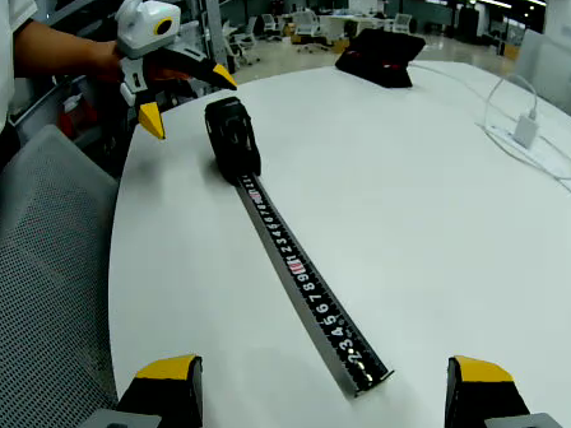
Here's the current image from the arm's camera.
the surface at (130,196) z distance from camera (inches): 13
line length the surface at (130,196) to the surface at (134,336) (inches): 8
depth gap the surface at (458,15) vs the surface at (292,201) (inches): 127
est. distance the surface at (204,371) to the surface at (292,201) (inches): 7
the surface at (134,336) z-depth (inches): 7
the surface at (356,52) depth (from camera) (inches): 23
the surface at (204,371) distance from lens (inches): 6
